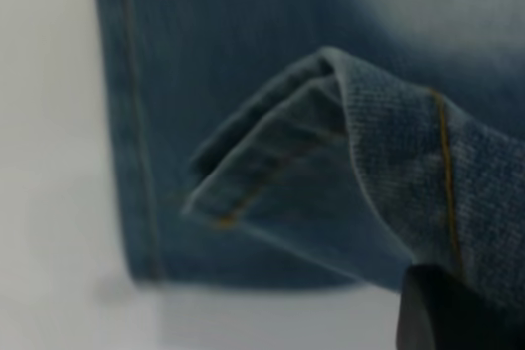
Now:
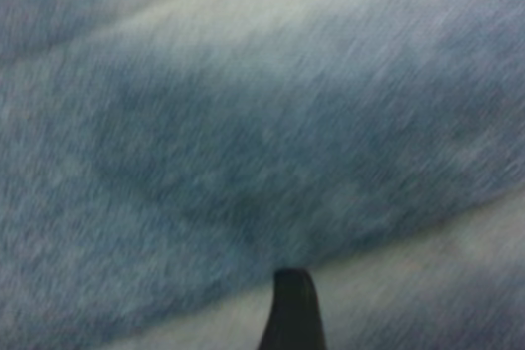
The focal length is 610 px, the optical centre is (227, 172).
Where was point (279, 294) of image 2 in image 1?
on the gripper
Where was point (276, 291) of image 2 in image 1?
on the gripper
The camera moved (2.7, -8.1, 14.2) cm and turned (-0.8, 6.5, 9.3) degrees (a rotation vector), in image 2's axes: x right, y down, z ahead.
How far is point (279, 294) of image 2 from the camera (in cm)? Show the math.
Same point in image 1: it moves with the camera, so can't triangulate
Estimated depth: about 11.2 cm
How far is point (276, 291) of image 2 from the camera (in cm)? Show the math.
Same point in image 1: it moves with the camera, so can't triangulate
Estimated depth: about 11.4 cm
